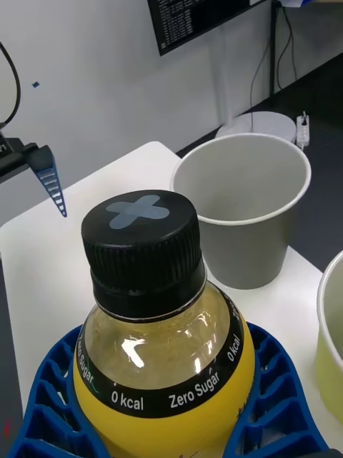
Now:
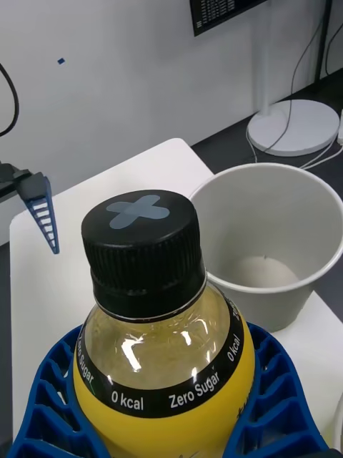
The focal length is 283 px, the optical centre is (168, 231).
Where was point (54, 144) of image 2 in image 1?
hidden
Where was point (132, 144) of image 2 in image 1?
[108, 161]
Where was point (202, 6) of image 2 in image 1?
[165, 30]
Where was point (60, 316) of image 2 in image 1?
[60, 307]
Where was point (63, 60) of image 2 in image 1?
[38, 84]
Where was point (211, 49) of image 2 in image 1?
[175, 69]
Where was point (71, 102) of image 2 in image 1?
[47, 123]
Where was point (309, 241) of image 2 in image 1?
[284, 200]
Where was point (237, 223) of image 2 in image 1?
[220, 195]
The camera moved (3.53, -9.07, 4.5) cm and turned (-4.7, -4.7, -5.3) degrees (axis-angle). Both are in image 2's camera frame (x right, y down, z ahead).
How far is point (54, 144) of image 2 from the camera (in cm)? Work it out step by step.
Match in image 1: hidden, so can't triangulate
Depth ≈ 160.6 cm
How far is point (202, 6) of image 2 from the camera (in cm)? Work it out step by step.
Match in image 1: (165, 30)
Lens distortion: too large to triangulate
Depth ≈ 114.4 cm
